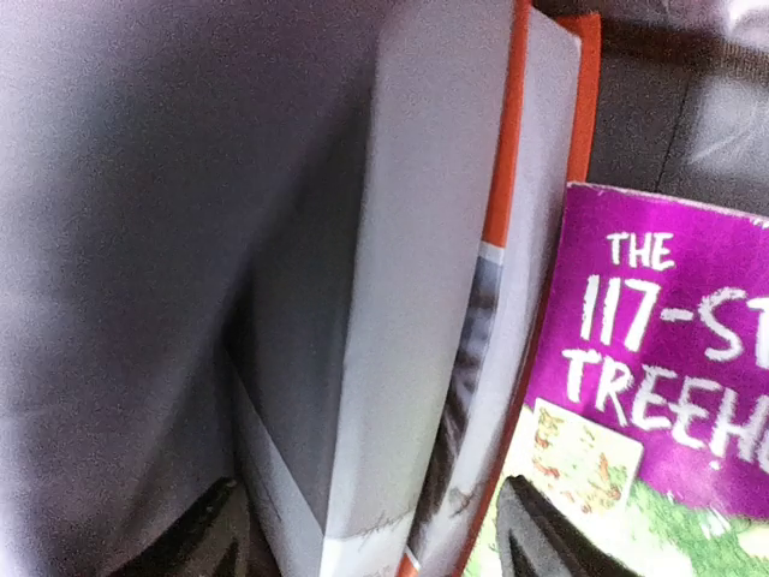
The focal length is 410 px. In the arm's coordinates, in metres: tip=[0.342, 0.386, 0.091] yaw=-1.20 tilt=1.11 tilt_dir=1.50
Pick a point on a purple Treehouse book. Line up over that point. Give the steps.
Purple Treehouse book: pixel (649, 361)
Where the gripper would land: (526, 445)
Gap right in the picture ≈ 0.038 m
Gap up in the picture ≈ 0.034 m
Picture right, in the arm's axes = (cos(yaw), sin(yaw)) = (cos(-1.20), sin(-1.20)) = (0.362, -0.932)
Picture up, in the arm's axes = (-sin(yaw), cos(yaw)) = (0.932, 0.362)
Move = gap right × picture right + gap up × picture up = 0.038 × (0.362, -0.932) + 0.034 × (0.932, 0.362) = (0.045, -0.023) m
Goal = tip + move = (0.342, 0.386) + (0.045, -0.023) = (0.387, 0.363) m
Length of the move = √(0.045² + (-0.023)²) = 0.051 m
Lined up before moving (within 0.02 m)? 0.051 ≥ 0.02, so no
